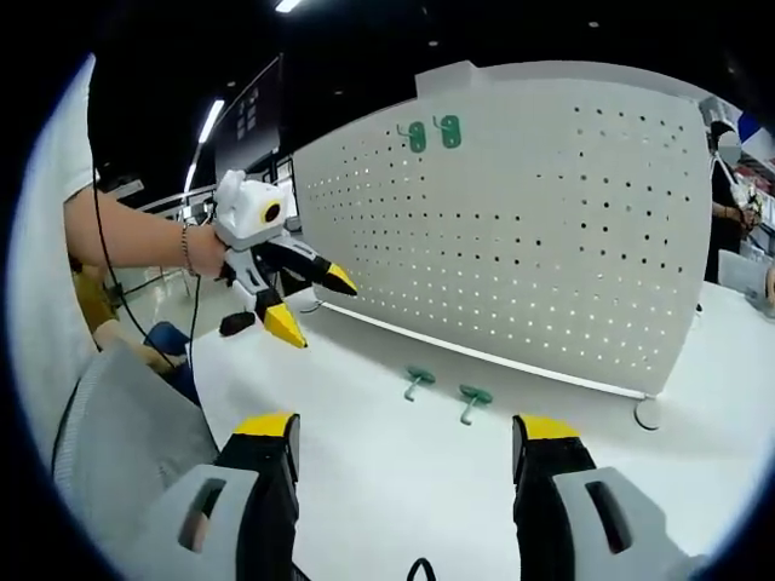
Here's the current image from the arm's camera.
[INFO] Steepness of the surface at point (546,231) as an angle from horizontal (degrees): 90
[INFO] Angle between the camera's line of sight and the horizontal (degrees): 21
